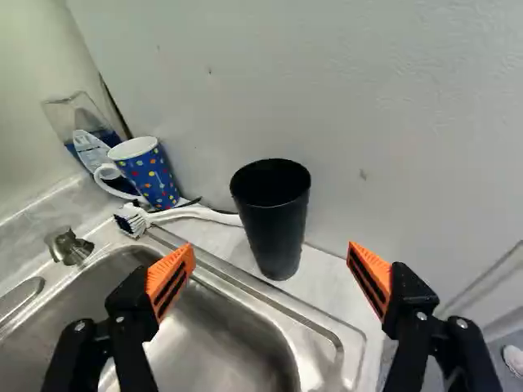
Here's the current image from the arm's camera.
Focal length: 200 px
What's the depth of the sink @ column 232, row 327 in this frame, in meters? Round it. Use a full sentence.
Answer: Measured from the camera, the sink @ column 232, row 327 is 0.28 meters away.
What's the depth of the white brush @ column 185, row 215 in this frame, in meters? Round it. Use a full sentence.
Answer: Measured from the camera, the white brush @ column 185, row 215 is 0.40 meters away.
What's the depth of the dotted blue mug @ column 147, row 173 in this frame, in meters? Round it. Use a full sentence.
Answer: Measured from the camera, the dotted blue mug @ column 147, row 173 is 0.36 meters away.
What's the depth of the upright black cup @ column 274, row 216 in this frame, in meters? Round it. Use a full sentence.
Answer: Measured from the camera, the upright black cup @ column 274, row 216 is 0.19 meters away.
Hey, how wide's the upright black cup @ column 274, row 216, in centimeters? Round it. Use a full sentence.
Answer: To grasp the upright black cup @ column 274, row 216, the gripper must open about 7 centimeters.
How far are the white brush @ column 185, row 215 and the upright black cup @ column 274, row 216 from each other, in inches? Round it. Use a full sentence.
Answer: The straight-line distance between the white brush @ column 185, row 215 and the upright black cup @ column 274, row 216 is 11 inches.
